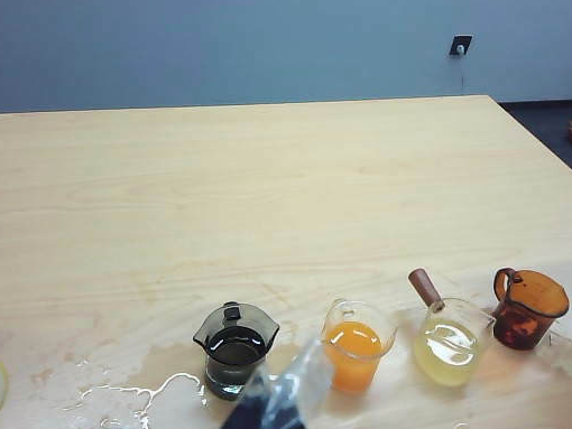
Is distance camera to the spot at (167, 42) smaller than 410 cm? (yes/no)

yes

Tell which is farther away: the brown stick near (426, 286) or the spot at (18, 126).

spot at (18, 126)

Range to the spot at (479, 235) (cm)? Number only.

63.0

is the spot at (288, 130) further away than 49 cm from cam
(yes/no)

yes

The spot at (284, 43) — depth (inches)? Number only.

74.2

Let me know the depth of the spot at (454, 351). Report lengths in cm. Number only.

45.9

